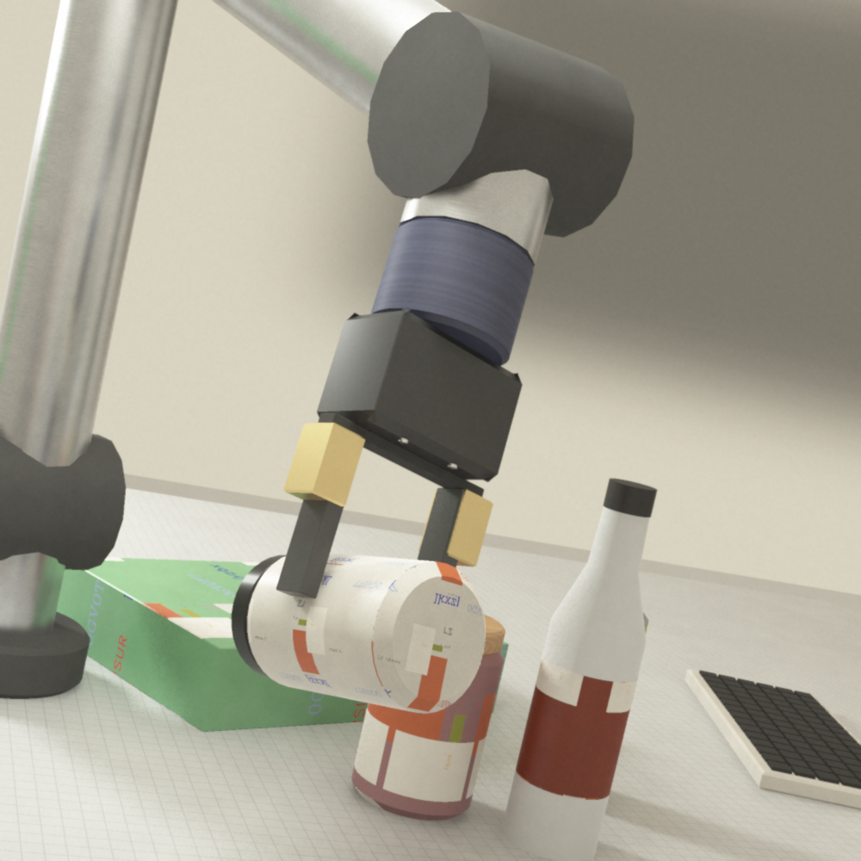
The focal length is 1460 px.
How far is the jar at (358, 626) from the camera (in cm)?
66.9
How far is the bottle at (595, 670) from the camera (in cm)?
87.0
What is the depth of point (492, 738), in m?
1.101
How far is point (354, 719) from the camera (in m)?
1.062
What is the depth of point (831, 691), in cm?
152.5
